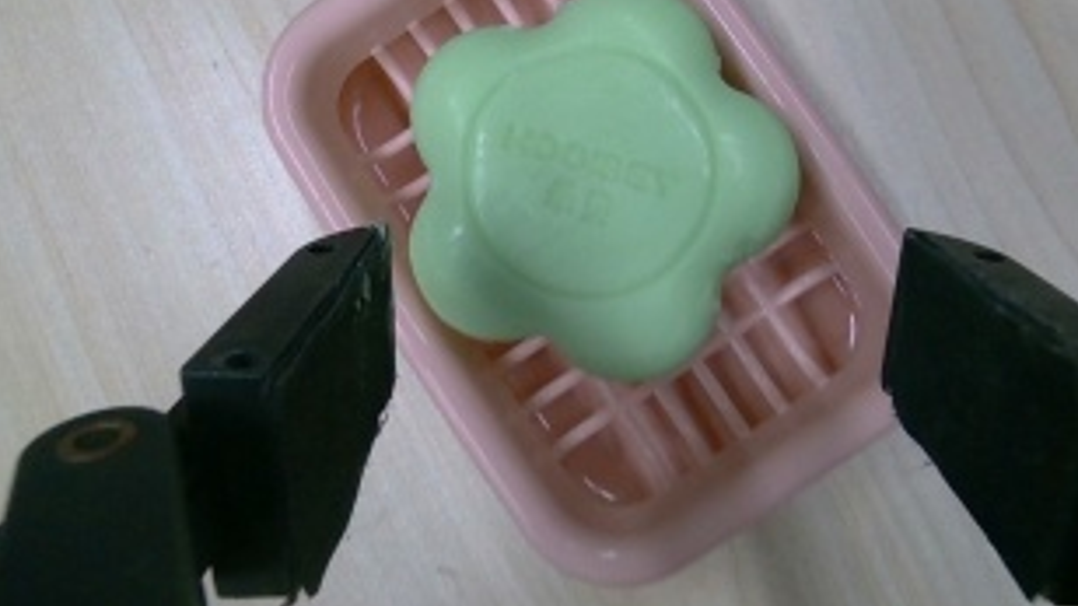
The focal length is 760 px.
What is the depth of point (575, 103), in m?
0.12
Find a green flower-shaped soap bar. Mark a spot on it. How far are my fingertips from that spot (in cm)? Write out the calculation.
Where the fingertips would meet: at (625, 261), depth ≈ 11.2 cm
Green flower-shaped soap bar: at (614, 169), depth ≈ 11.6 cm
Ahead = object depth - fingertip depth = 11.6 - 11.2 = 0.4 cm
Right of the fingertips ≈ -0.1 cm
Down from the fingertips ≈ -1.4 cm
Distance = sqrt(ahead^2 + right^2 + down^2) = sqrt(0.4^2 + (-0.1)^2 + (-1.4)^2) = 1.5 cm
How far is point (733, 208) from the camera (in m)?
0.12
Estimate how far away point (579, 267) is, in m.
0.12
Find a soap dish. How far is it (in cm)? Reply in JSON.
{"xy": [635, 471], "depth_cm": 14.8}
